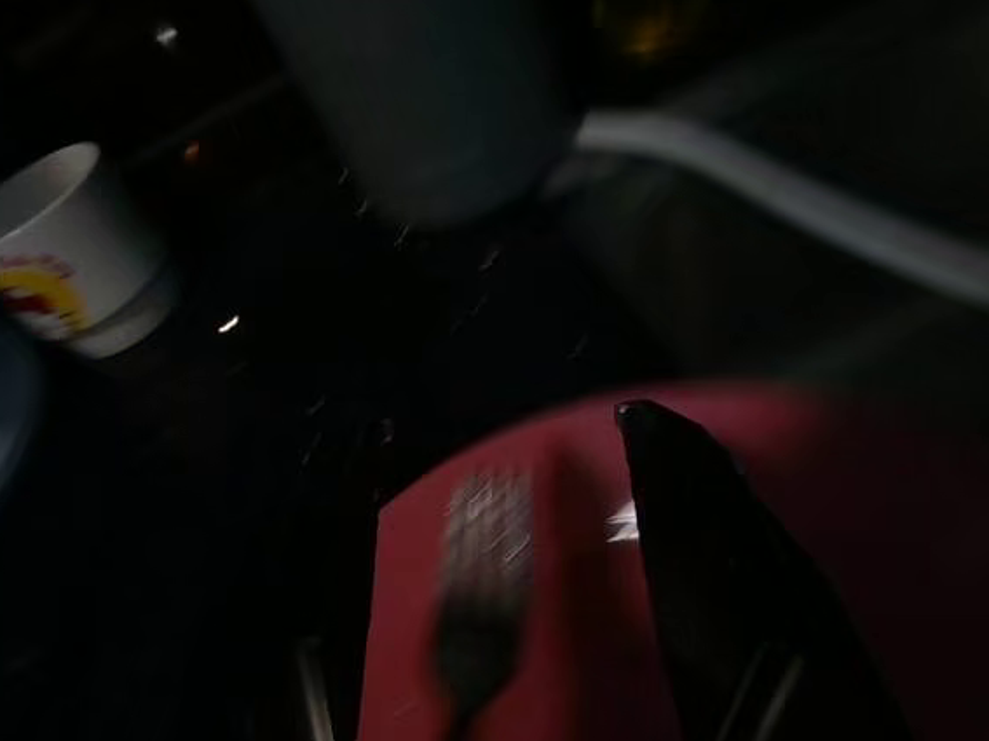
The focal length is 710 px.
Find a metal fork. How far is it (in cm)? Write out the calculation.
Position in the image: (487, 544)
Edge pixels: (440, 608), (523, 616)
Apparent size = √((523 - 440)² + (616 - 608)²) = 83 px
Actual size ≈ 2.1 cm
Distance from the camera = focal length × actual size / apparent size = 710 × 2.1 / 83 = 18.0 cm
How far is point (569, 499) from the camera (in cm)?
18.6
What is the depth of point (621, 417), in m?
0.105
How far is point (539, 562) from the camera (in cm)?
17.9
